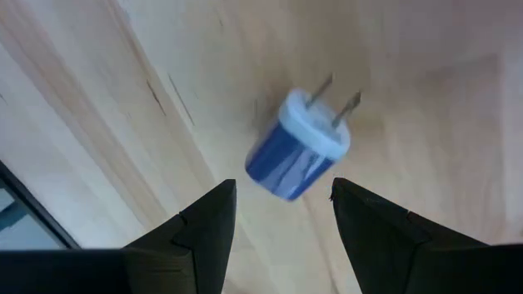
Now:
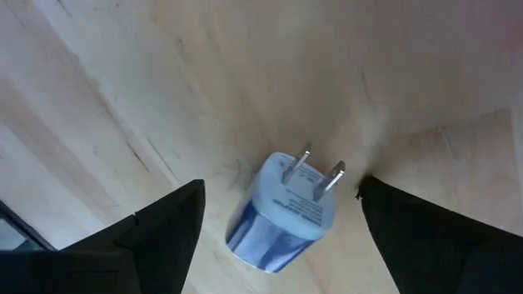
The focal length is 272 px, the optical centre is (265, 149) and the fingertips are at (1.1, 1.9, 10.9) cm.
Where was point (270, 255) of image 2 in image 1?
[289, 179]
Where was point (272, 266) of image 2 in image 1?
[289, 192]
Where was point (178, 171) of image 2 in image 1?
[193, 110]
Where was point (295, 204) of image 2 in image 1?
[318, 126]
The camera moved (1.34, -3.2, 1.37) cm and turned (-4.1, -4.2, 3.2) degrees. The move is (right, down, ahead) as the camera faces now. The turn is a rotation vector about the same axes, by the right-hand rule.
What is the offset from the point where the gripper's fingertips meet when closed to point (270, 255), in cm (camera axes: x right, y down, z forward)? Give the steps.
In image 1: (289, 179)
Lens distortion: small
Corrected for the turn = (289, 179) rotated by (4.1, 4.2, -3.2) degrees = (310, 158)
Shift in y = 158 - 255 = -97 px
Pixels from centre = 158 - 149 = 9 px
Depth = (focal length × move down - pixels from centre × move ahead) / shift = (272 × (-3.2) - 9 × 1.37) / (-97) = (-870.4 - 12.33) / (-97) = -882.73 / (-97) = 9.1 cm
Right of the camera = (x - centre x) × depth / focal length = (270 - 265) × 9.1 / 272 = 0.2 cm
Down from the camera = (y - centre y) × depth / focal length = (255 - 149) × 9.1 / 272 = 3.5 cm
Offset = (right, down, depth) - fingertips = (0.2, 3.5, 9.1) - (1.1, 1.9, 10.9) = (-0.9, 1.6, -1.8) cm
Is that point where the fingertips would close? yes
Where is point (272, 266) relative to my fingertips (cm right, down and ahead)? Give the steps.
In image 1: (289, 192)
Lens distortion: small
Corrected for the turn = (289, 192) rotated by (4.1, 4.2, -3.2) degrees = (311, 171)
Shift in y = 171 - 266 = -95 px
Pixels from centre = 171 - 149 = 22 px
Depth = (focal length × move down - pixels from centre × move ahead) / shift = (272 × (-3.2) - 22 × 1.37) / (-95) = (-870.4 - 30.14) / (-95) = -900.54 / (-95) = 9.5 cm
Right of the camera = (x - centre x) × depth / focal length = (272 - 265) × 9.5 / 272 = 0.2 cm
Down from the camera = (y - centre y) × depth / focal length = (266 - 149) × 9.5 / 272 = 4.1 cm
Offset = (right, down, depth) - fingertips = (0.2, 4.1, 9.5) - (1.1, 1.9, 10.9) = (-0.9, 2.2, -1.4) cm
Is that point where the fingertips would close? maybe
